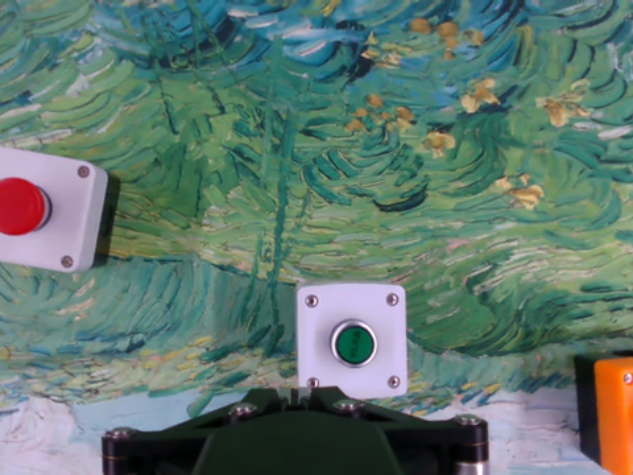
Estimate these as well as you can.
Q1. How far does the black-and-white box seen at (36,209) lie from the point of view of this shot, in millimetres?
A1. Roughly 355 mm from the viewpoint.

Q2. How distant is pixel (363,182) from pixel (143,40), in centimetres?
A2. I'd say 19.8 cm.

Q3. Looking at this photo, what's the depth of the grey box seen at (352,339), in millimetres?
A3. I'd say 371 mm.

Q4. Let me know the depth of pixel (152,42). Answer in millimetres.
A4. About 450 mm from the camera.

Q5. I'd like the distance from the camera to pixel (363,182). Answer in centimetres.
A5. It's about 45.9 cm away.

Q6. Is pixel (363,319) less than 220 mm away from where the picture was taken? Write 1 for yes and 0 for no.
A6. 0

